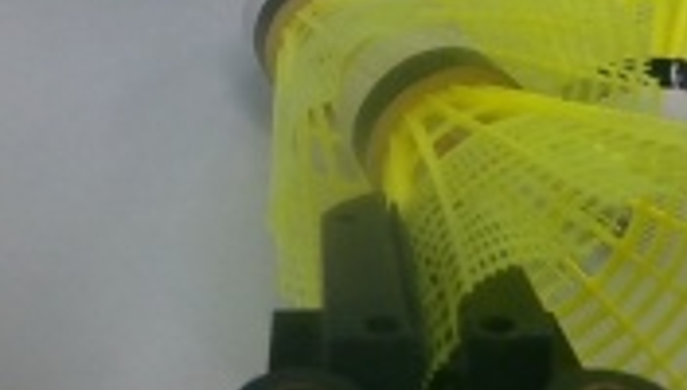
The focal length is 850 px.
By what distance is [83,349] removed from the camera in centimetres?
14.0

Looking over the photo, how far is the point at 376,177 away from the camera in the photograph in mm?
116

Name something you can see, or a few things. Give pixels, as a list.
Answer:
- yellow shuttlecock (649,232)

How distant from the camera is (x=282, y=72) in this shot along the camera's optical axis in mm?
152

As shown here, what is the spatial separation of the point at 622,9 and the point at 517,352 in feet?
0.29

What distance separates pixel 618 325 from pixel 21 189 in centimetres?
11.1

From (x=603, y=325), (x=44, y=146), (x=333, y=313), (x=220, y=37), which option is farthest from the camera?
(x=220, y=37)

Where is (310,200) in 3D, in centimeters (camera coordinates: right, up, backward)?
(-0.5, -0.1, -13.6)

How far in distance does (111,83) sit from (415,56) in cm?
8.2

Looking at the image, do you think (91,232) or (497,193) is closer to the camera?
(497,193)

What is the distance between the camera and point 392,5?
0.13 meters

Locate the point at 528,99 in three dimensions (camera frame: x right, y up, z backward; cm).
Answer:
(2.4, 1.2, -11.0)

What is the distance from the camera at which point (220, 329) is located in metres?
0.14

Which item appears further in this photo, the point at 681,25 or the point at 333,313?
the point at 681,25

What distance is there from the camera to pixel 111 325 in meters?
0.14

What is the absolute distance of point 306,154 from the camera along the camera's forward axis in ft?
0.46

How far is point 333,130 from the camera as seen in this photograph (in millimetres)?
134

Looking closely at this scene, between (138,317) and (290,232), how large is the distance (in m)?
0.03
